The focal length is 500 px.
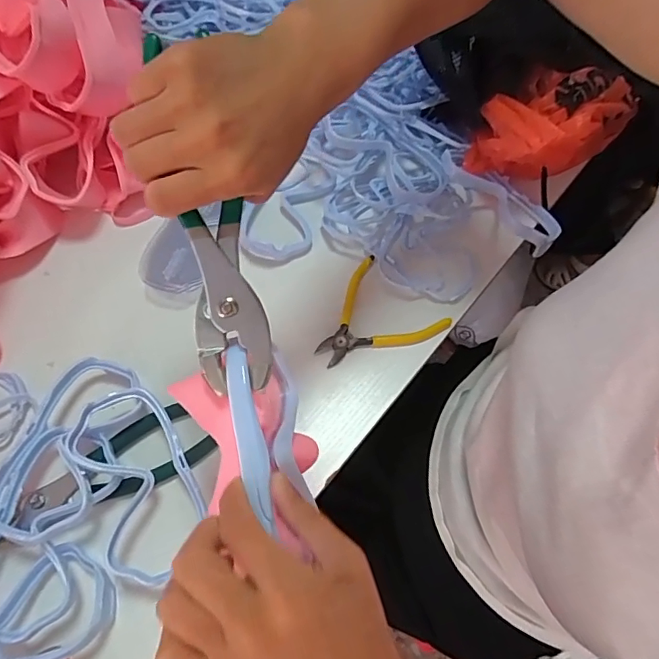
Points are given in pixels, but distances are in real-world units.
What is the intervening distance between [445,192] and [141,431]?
389 millimetres

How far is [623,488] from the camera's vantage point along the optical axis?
24.4cm

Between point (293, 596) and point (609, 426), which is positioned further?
point (609, 426)

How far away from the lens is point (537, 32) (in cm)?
49.1

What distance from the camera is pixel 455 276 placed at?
50.8cm

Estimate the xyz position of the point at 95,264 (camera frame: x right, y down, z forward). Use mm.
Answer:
(-246, -69, 528)

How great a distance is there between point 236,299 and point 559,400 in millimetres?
193

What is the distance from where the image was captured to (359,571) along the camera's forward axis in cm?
25.0

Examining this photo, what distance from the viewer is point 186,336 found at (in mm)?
509

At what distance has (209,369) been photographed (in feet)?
0.92

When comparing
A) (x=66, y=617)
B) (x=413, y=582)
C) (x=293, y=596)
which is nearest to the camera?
(x=293, y=596)

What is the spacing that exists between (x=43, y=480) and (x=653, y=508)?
0.43 m

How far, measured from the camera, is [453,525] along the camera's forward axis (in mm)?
454

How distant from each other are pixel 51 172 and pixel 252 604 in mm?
493

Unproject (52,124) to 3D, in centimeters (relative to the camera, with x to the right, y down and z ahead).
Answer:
(-27.7, -20.5, 50.1)

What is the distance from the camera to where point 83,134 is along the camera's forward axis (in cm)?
52.1

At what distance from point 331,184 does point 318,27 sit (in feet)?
0.94

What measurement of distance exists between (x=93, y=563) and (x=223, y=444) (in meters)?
0.19

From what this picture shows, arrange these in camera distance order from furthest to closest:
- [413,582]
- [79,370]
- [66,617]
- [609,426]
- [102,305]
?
[413,582]
[102,305]
[79,370]
[66,617]
[609,426]

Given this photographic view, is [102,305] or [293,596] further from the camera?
[102,305]

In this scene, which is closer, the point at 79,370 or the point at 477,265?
the point at 79,370

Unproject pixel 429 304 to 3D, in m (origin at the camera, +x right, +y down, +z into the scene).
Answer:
(0.100, -0.025, 0.500)

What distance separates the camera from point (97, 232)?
1.772 feet
